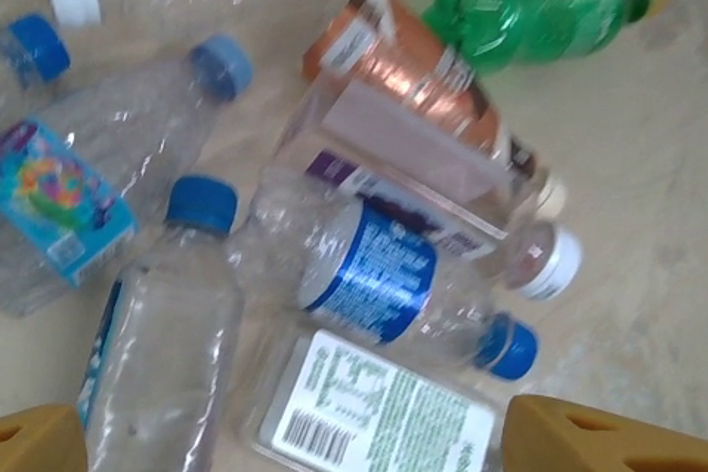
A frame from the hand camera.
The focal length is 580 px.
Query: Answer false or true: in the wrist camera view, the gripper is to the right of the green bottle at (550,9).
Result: false
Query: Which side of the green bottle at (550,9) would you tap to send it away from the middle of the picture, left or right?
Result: left
